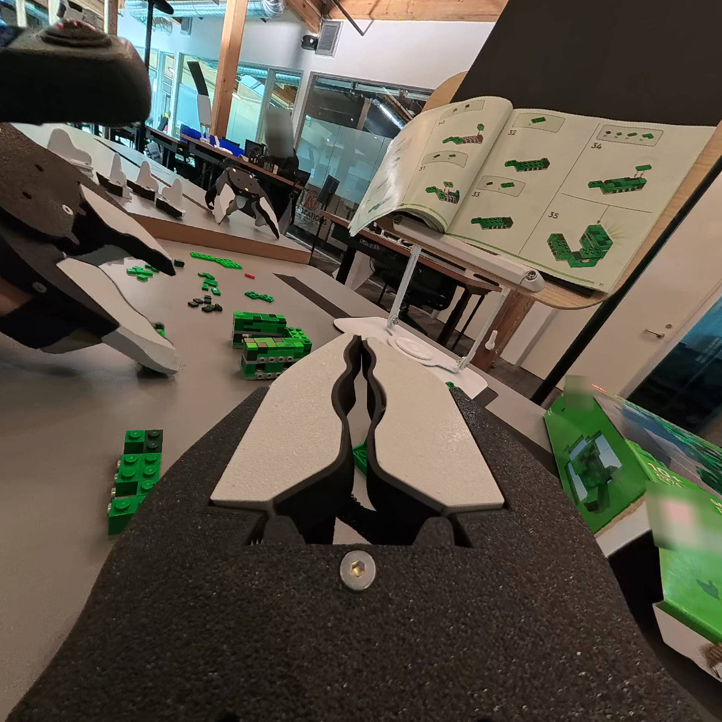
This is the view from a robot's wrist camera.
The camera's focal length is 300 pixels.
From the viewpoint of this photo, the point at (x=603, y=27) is 34.2cm away.
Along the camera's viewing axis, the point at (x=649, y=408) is 293.7cm out.
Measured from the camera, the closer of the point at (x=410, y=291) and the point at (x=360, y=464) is the point at (x=360, y=464).
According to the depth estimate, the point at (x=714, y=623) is 14.9cm from the camera.
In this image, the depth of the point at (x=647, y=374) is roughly 283.6cm.
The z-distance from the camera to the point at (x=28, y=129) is 72.4cm.
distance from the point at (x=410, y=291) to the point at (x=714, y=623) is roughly 242.2cm
